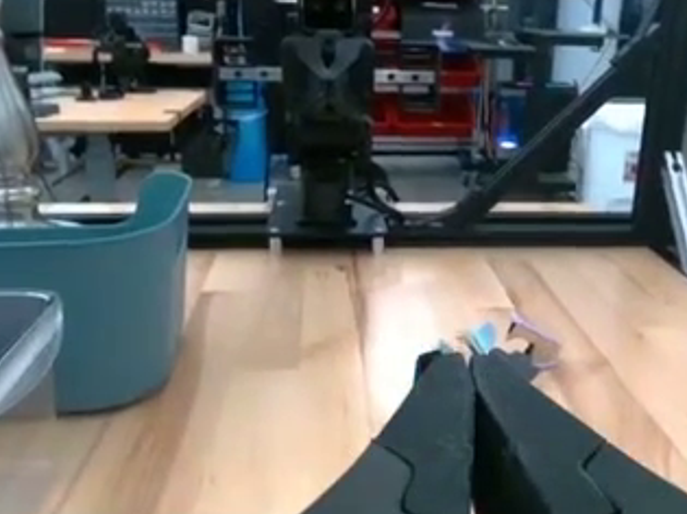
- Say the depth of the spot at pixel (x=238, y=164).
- 400.3 cm.
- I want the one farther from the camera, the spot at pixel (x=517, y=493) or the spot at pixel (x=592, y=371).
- The spot at pixel (x=592, y=371).
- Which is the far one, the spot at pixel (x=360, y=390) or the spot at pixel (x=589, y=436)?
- The spot at pixel (x=360, y=390).
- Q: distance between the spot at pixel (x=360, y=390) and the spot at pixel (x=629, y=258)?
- 40.1 cm.
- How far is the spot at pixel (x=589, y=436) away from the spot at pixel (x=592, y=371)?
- 45.7 cm.
